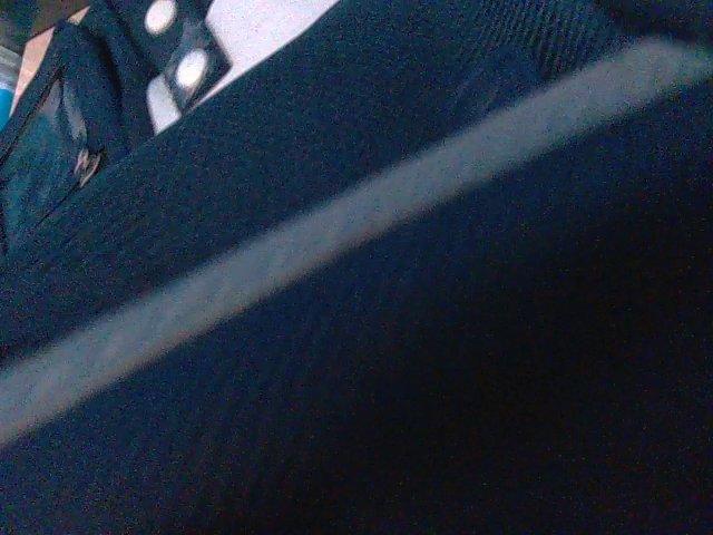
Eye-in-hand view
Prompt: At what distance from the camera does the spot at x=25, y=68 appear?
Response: About 20 in

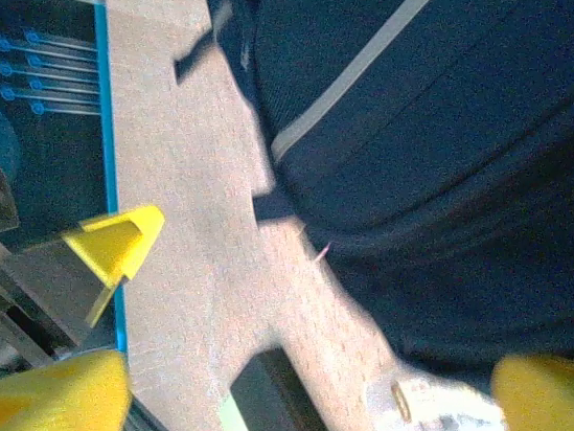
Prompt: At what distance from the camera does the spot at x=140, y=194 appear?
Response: About 23 in

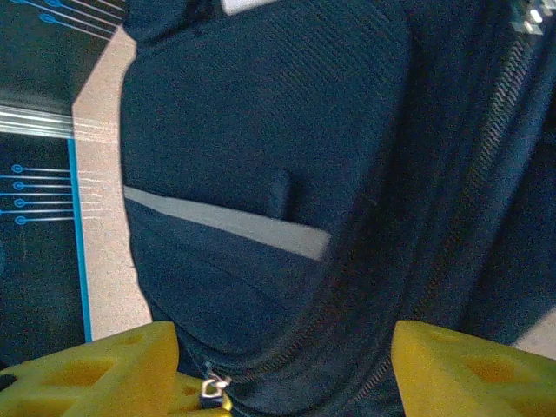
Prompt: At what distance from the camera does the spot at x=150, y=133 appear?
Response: About 9 in

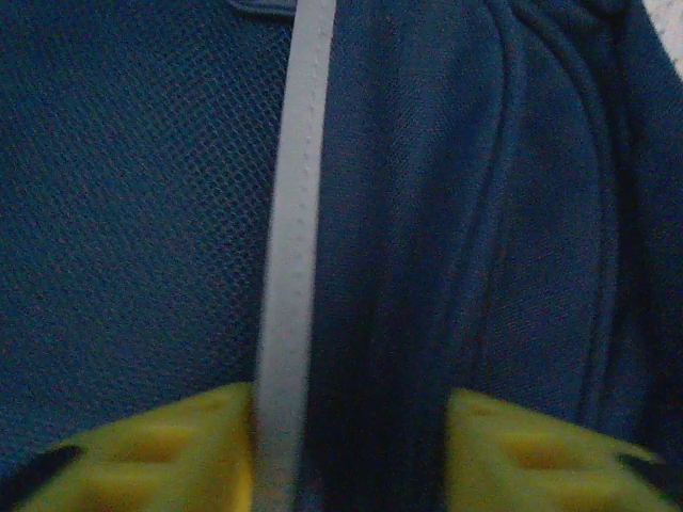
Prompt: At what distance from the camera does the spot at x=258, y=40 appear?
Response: About 4 in

